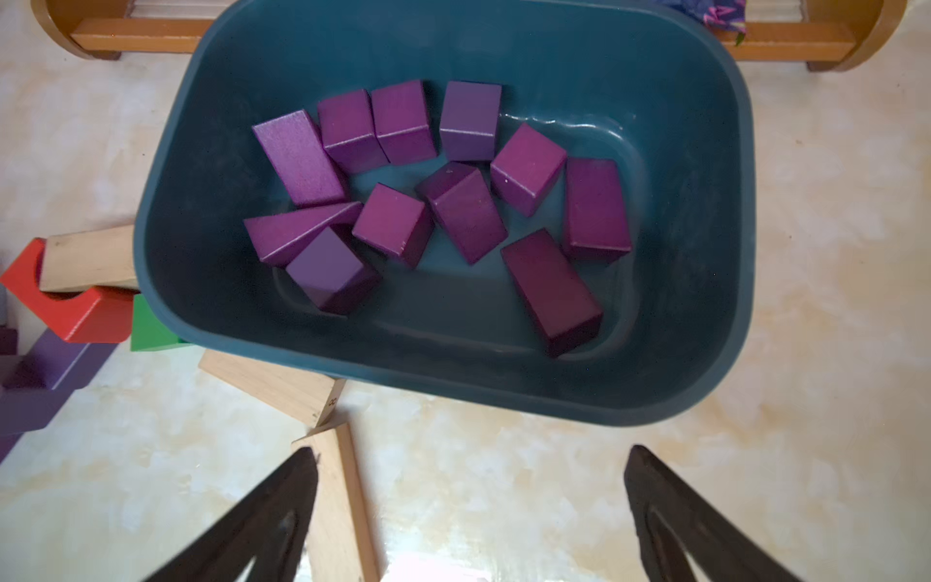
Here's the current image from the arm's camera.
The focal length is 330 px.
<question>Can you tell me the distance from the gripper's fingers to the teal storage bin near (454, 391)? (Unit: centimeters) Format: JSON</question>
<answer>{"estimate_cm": 2.6}</answer>
